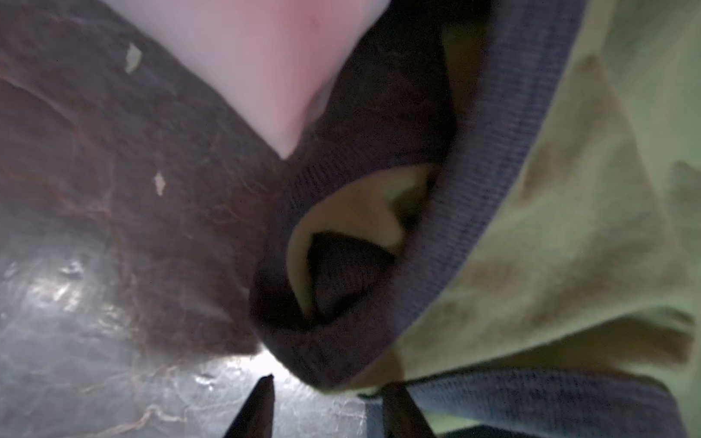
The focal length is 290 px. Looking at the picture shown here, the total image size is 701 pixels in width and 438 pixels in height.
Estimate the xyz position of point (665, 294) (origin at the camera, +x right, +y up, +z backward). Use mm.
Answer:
(83, -19, -83)

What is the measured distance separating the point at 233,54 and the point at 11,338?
93 millimetres

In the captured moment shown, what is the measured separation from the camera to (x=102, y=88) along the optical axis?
0.07 meters

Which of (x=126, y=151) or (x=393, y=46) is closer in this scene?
(x=126, y=151)

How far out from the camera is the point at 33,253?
6.9cm

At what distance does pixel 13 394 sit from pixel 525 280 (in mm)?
145

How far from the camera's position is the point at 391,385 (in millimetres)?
86

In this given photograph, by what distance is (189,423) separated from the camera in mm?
98

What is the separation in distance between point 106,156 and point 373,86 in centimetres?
7.9

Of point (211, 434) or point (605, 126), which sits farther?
point (211, 434)

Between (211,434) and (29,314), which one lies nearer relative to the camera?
(29,314)

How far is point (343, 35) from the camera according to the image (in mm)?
63

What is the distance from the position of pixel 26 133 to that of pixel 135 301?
47 mm

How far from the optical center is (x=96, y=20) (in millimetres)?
64

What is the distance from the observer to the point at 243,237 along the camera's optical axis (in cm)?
9.0

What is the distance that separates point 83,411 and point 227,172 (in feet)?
0.27

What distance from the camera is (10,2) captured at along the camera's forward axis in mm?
58

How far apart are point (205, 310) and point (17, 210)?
53 millimetres

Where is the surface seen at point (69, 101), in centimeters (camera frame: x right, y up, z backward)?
(-6.8, 2.6, -6.5)

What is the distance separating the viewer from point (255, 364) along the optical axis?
0.339 ft

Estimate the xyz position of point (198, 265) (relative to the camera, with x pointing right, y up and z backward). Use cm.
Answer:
(-4.7, -1.4, -8.7)
